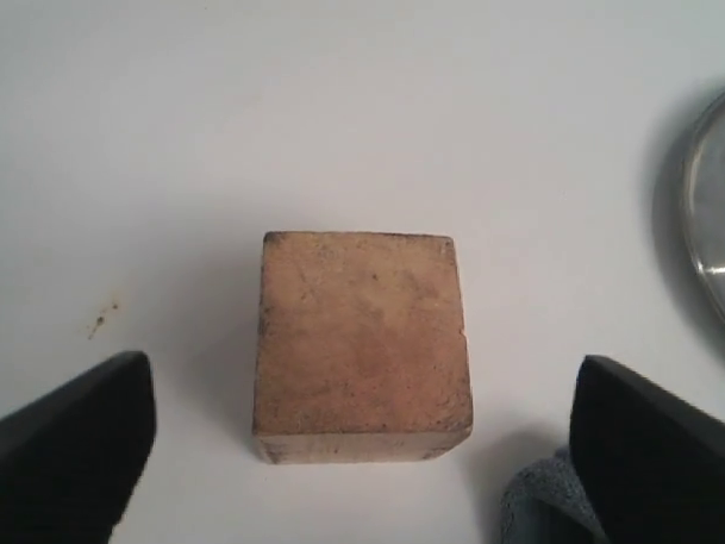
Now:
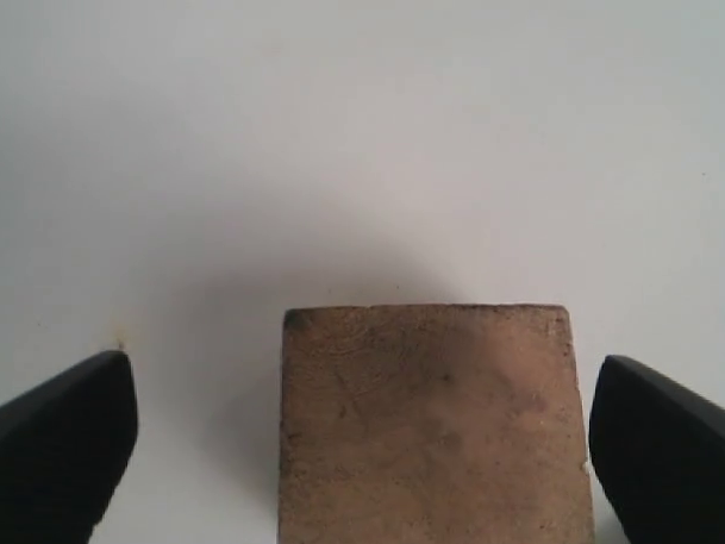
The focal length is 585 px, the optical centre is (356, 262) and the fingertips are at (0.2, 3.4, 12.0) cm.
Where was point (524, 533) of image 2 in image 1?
[423, 372]
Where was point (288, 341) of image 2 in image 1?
[267, 251]
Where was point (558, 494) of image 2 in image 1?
[446, 348]
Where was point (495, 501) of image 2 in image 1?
[405, 352]
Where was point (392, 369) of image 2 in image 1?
[338, 270]
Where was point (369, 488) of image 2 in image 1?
[321, 342]
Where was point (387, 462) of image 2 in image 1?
[333, 327]
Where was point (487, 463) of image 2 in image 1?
[400, 328]
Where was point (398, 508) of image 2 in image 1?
[340, 355]
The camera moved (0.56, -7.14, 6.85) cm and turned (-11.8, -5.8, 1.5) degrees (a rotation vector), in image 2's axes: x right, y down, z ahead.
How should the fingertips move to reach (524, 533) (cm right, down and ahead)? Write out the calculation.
In image 1: (423, 372)
Lens distortion: small
Without the rotation = (423, 372) rotated by (11.8, 5.8, -1.5) degrees = (484, 248)
Disparity in y = 248 - 533 = -285 px
Pixels from centre = 248 - 262 = -14 px
Depth = (focal length * move down - pixels from centre * move ahead) / disparity = (585 * (-7.14) - (-14) * 6.85) / (-285) = (-4176.9 - (-95.9)) / (-285) = -4081 / (-285) = 14.3 cm
Right of the camera = (x - centre x) * depth / focal length = (524 - 356) * 14.3 / 585 = 4.1 cm
Down from the camera = (y - centre y) * depth / focal length = (533 - 262) * 14.3 / 585 = 6.6 cm
From the fingertips = (right, down, depth) - fingertips = (4.1, 6.6, 14.3) - (0.2, 3.4, 12.0) = (3.9, 3.2, 2.3) cm
Between the fingers? no
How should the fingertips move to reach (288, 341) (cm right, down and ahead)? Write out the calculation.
In image 1: (267, 251)
Lens distortion: small
Without the rotation = (267, 251) rotated by (11.8, 5.8, -1.5) degrees = (324, 131)
Disparity in y = 131 - 341 = -210 px
Pixels from centre = 131 - 262 = -131 px
Depth = (focal length * move down - pixels from centre * move ahead) / disparity = (585 * (-7.14) - (-131) * 6.85) / (-210) = (-4176.9 - (-897.35)) / (-210) = -3279.55 / (-210) = 15.6 cm
Right of the camera = (x - centre x) * depth / focal length = (288 - 356) * 15.6 / 585 = -1.8 cm
Down from the camera = (y - centre y) * depth / focal length = (341 - 262) * 15.6 / 585 = 2.1 cm
From the fingertips = (right, down, depth) - fingertips = (-1.8, 2.1, 15.6) - (0.2, 3.4, 12.0) = (-2.0, -1.3, 3.6) cm
Between the fingers? no
